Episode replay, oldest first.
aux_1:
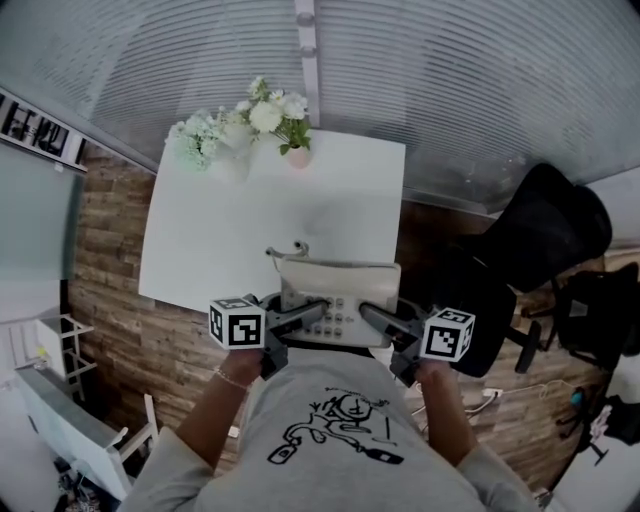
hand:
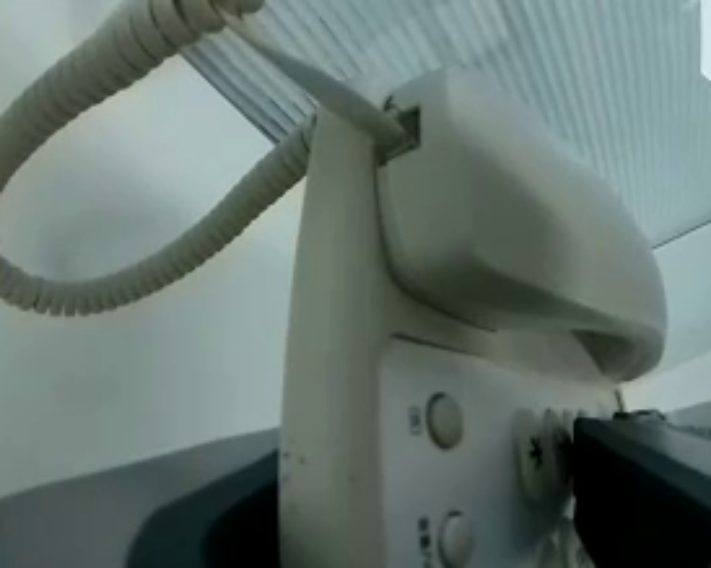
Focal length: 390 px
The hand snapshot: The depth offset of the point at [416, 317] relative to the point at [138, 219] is -259 millimeters.
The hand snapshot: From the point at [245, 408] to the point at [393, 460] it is 316 millimeters.
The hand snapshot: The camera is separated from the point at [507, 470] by 71 millimeters.
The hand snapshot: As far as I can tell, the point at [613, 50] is 437 millimeters from the camera.
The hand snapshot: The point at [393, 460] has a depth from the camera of 55 millimeters.
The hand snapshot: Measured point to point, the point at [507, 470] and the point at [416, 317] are 38 millimeters apart.
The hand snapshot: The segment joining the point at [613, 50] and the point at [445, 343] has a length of 630 millimeters.
